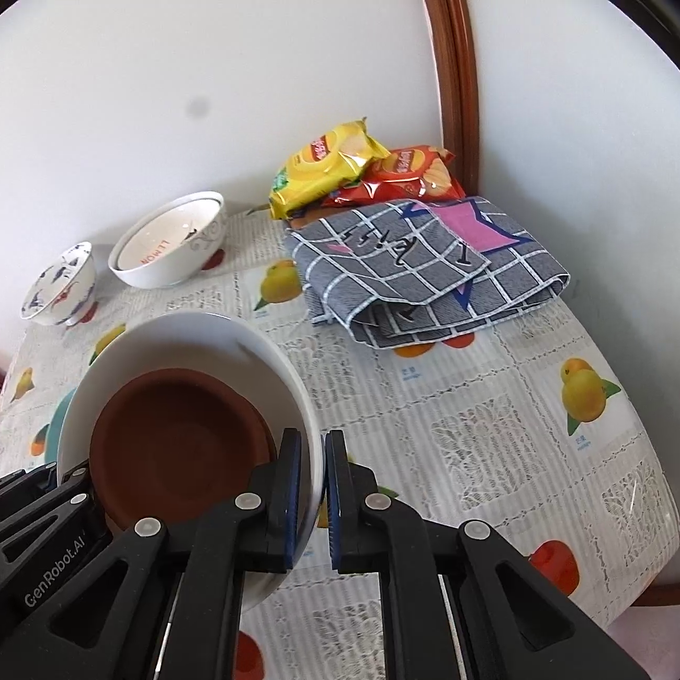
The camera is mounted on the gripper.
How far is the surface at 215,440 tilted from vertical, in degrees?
66 degrees

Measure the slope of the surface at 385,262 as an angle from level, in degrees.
9 degrees

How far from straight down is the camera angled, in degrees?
38 degrees

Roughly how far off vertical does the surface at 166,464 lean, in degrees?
60 degrees

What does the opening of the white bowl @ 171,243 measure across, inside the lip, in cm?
18.6 cm

